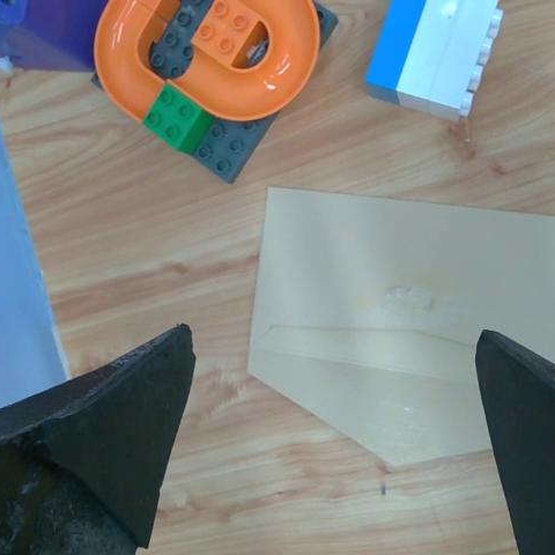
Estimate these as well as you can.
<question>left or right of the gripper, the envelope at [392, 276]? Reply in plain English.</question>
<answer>To reach the envelope at [392, 276], the hand has to go right.</answer>
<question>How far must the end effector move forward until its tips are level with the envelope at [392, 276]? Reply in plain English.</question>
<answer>The along-axis distance from the fingertips to the envelope at [392, 276] works out to 12.7cm.</answer>
